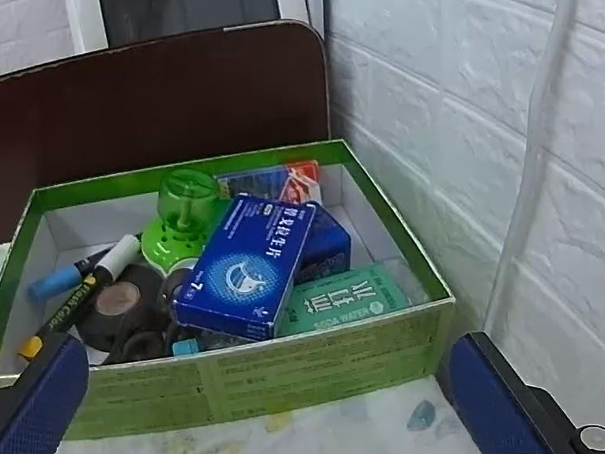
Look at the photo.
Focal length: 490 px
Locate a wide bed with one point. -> The camera can't see the wide bed from here.
Grasp planning: width of the blue carton at pixel (247, 266)? A rough figure will do. Answer in a sentence. -> The physical width of the blue carton at pixel (247, 266) comes out to 57 mm.
Locate a green cardboard box and estimate the distance from the camera (mm). -> (242, 389), 256 mm
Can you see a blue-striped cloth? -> Nope.
